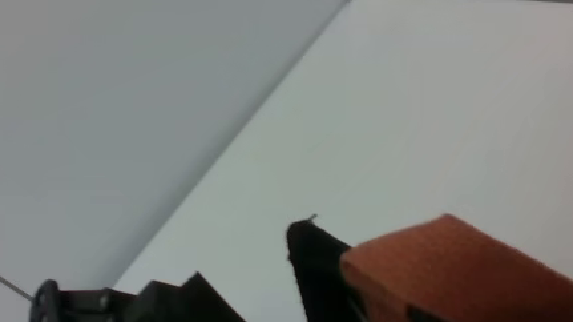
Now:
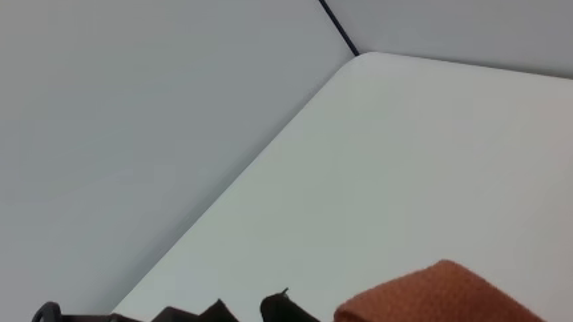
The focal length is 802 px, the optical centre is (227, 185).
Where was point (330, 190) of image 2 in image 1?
[332, 136]
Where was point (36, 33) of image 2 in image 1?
[29, 1]
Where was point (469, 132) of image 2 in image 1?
[467, 66]
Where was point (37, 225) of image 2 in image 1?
[49, 191]
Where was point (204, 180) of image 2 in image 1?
[210, 134]
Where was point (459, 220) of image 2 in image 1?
[457, 156]
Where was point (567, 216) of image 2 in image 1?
[561, 145]
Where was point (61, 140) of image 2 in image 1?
[64, 105]
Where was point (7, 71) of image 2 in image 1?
[3, 41]
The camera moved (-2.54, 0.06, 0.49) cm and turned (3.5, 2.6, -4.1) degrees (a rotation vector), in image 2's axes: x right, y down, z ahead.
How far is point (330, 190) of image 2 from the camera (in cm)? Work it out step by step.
Same point in image 1: (332, 136)
Lens distortion: small
With the camera's turn undone = (332, 136) rotated by (-3.5, -2.6, 4.1) degrees = (297, 191)
Disparity in x = 297 - 330 = -33 px
Pixels from centre = 297 - 227 = 70 px
Depth = (focal length * move right - pixels from centre * move ahead) / disparity = (802 * (-2.54) - 70 * 0.49) / (-33) = (-2037.08 - 34.3) / (-33) = -2071.38 / (-33) = 62.8 cm
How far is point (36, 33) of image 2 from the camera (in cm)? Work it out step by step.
Same point in image 1: (29, 1)
Lens distortion: small
With the camera's turn undone = (29, 1) rotated by (-3.5, -2.6, 4.1) degrees = (5, 35)
Disparity in x = 5 - 36 = -31 px
Pixels from centre = 5 - 227 = -222 px
Depth = (focal length * move right - pixels from centre * move ahead) / disparity = (802 * (-2.54) - (-222) * 0.49) / (-31) = (-2037.08 - (-108.78)) / (-31) = -1928.3 / (-31) = 62.2 cm
